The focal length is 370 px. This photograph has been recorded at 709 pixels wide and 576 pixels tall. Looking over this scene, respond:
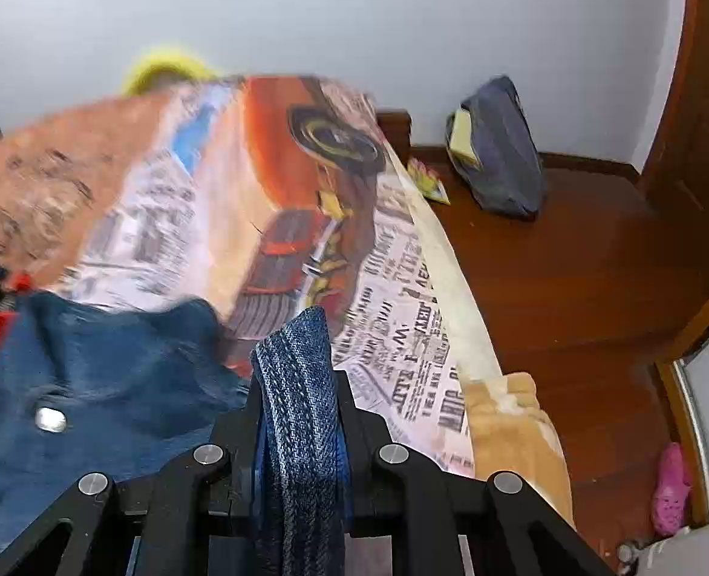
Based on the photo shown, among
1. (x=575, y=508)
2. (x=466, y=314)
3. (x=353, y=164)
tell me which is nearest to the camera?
(x=466, y=314)

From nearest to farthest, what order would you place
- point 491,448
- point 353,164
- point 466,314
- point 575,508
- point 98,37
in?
point 491,448
point 466,314
point 353,164
point 575,508
point 98,37

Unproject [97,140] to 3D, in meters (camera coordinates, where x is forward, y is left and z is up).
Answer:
(0.458, 0.404, 0.244)

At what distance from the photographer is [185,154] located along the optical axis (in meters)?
0.397

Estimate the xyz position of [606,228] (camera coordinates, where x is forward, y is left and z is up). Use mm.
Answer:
(1232, -1026, 234)

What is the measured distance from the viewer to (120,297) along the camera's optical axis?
11.54 inches

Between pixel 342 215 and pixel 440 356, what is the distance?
0.205 metres

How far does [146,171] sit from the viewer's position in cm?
39.0

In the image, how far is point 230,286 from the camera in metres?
0.349

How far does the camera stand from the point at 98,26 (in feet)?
2.619

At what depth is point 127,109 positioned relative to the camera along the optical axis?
496mm

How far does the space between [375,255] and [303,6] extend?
102.8 cm

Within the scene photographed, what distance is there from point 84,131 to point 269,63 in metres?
0.802

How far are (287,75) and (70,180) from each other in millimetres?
410

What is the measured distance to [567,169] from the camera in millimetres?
1474

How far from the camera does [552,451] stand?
253mm

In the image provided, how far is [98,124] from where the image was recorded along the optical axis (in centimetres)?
47.0

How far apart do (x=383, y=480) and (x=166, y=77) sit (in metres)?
1.365

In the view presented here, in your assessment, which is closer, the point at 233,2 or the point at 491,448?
the point at 491,448

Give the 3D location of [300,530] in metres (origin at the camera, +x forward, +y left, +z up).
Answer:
(0.076, 0.011, -0.059)

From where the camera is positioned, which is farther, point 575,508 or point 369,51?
point 369,51

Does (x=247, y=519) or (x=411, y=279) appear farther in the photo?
(x=411, y=279)

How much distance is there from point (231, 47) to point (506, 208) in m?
1.071
